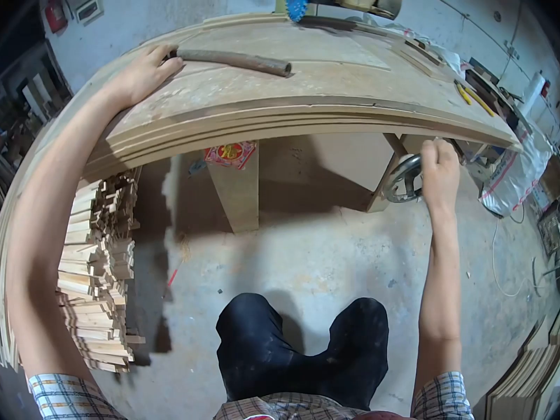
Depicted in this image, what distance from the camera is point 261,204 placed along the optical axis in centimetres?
120.4

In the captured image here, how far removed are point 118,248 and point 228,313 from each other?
0.504 metres

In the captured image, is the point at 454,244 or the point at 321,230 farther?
the point at 321,230

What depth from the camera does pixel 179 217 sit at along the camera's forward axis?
1085 mm

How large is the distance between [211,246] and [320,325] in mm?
629

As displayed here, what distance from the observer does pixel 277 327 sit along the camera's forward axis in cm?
50.3

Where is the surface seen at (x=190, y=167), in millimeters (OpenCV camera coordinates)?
(-551, -273, 1252)

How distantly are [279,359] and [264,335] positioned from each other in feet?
0.242

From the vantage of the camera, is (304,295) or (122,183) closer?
(122,183)

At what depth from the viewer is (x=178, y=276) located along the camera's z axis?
91.9 cm

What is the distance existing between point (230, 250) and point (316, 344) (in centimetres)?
58.7

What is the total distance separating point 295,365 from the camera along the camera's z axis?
424 mm

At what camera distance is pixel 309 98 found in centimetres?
21.3

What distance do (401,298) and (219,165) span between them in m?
1.003

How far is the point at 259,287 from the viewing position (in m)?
0.917

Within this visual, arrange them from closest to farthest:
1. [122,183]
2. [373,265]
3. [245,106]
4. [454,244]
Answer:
1. [245,106]
2. [454,244]
3. [122,183]
4. [373,265]

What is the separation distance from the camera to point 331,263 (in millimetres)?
978

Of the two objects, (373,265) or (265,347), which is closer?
(265,347)

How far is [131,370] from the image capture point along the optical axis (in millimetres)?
648

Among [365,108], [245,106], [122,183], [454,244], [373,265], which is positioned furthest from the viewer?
[373,265]

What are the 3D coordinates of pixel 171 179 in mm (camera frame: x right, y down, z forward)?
(-670, -200, 1213)

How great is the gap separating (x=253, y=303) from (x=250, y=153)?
41.1cm

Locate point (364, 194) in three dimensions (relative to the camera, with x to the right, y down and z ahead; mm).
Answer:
(471, -91, 1145)
